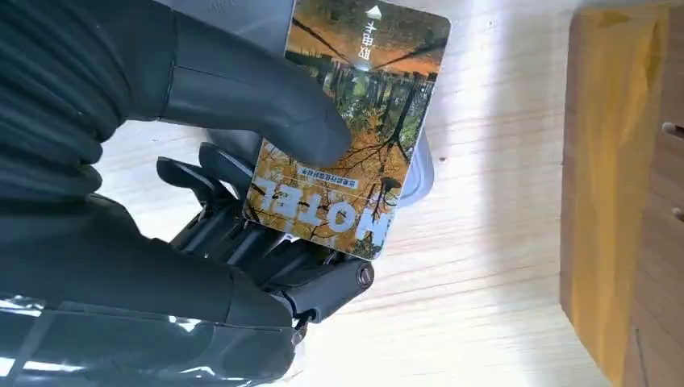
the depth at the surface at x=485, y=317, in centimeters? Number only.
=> 21.6
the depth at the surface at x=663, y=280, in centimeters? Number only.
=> 12.0
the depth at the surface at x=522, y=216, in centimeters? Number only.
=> 18.7
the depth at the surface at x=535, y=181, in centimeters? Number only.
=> 17.8
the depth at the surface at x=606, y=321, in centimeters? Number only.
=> 16.0
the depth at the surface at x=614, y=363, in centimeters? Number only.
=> 16.0
